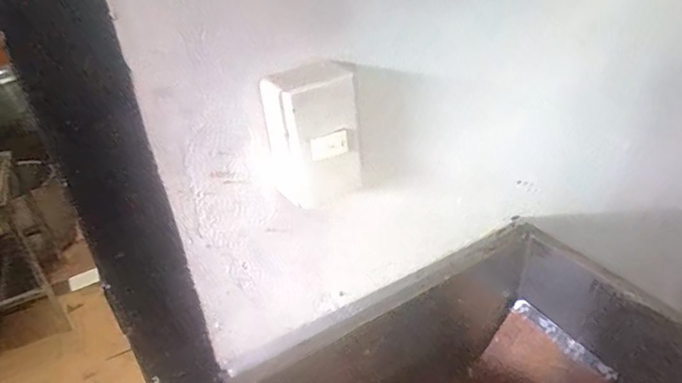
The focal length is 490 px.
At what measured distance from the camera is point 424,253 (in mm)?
683

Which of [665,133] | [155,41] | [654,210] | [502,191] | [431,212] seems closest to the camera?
[155,41]

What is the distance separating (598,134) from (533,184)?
0.164 m

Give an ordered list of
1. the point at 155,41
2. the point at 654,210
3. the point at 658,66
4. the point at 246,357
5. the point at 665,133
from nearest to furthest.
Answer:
the point at 155,41 < the point at 246,357 < the point at 658,66 < the point at 665,133 < the point at 654,210

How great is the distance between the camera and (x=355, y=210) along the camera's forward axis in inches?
22.55

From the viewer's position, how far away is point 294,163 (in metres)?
0.472

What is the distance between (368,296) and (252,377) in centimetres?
18.6

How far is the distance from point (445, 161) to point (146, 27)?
39.1cm

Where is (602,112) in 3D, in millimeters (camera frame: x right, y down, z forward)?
(421, -128, 792)

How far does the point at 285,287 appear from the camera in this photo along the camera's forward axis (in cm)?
57.9

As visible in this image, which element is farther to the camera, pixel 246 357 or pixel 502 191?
pixel 502 191

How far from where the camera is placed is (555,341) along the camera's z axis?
742 millimetres

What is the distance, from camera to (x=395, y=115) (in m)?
0.538

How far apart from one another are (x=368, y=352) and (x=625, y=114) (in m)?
0.594

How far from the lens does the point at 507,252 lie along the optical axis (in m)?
0.717

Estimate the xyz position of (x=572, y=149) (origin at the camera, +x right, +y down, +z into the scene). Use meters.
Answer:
(0.369, -0.068, 0.784)

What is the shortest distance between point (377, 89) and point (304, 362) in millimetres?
324

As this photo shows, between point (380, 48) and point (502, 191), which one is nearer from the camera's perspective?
point (380, 48)

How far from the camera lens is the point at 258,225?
512mm

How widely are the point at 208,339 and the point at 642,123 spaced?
0.819 metres

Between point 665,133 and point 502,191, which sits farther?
point 665,133

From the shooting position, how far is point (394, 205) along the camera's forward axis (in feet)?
1.990

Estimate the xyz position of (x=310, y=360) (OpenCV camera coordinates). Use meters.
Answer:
(-0.036, 0.199, 0.581)
